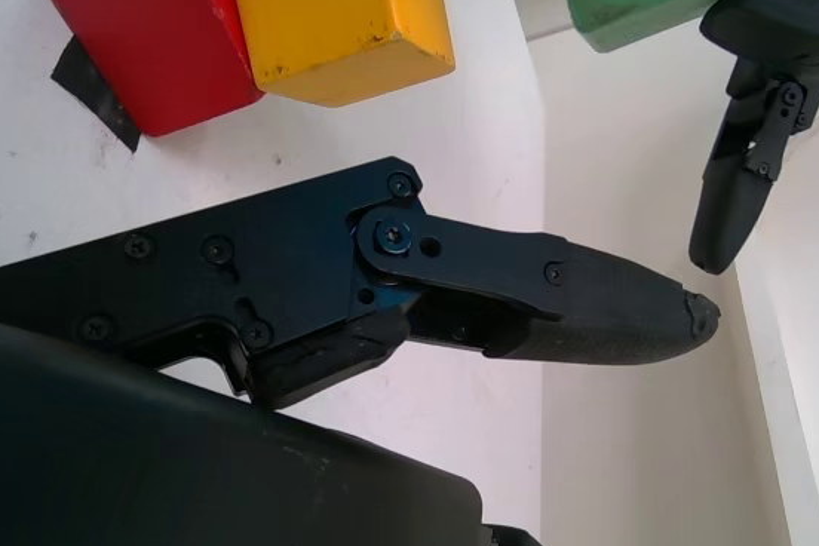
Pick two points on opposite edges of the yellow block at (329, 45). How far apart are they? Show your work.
Real size ≈ 5.8 cm
Edges: (248, 45), (451, 45)
Size in the image = 451 − 248 = 203 px
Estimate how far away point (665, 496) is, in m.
0.636
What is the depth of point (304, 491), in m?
0.070
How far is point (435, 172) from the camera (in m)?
0.426
